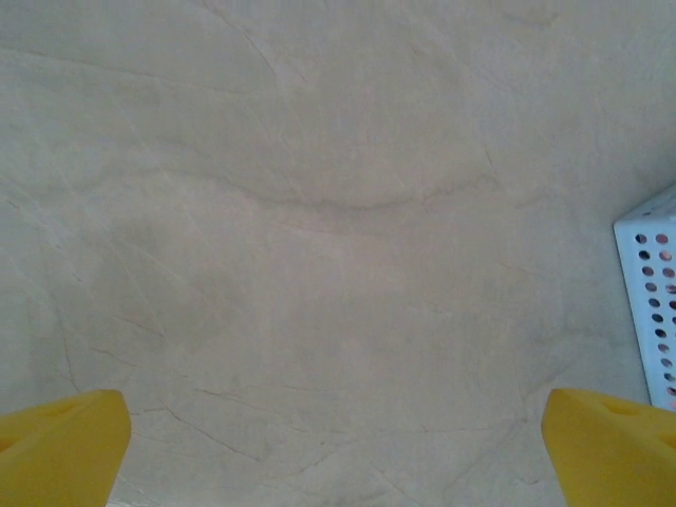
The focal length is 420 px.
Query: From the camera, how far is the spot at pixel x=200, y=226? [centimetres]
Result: The camera is 20.8 cm from the spot at pixel x=200, y=226.
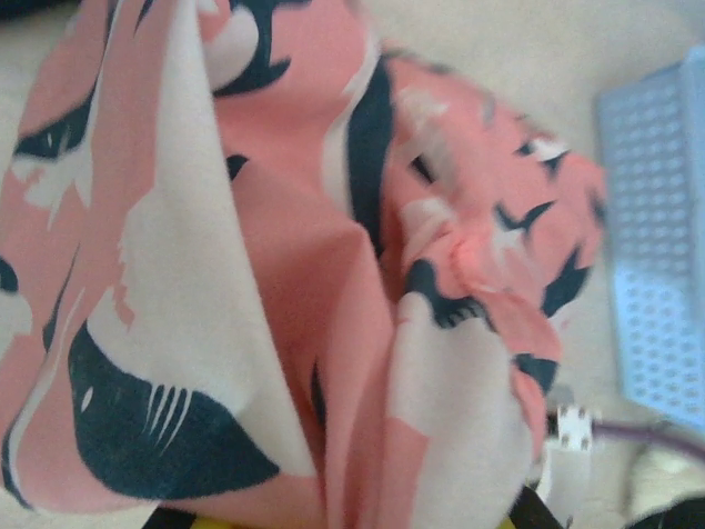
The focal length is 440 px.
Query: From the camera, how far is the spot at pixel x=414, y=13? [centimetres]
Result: The camera is 32.5 cm from the spot at pixel x=414, y=13.
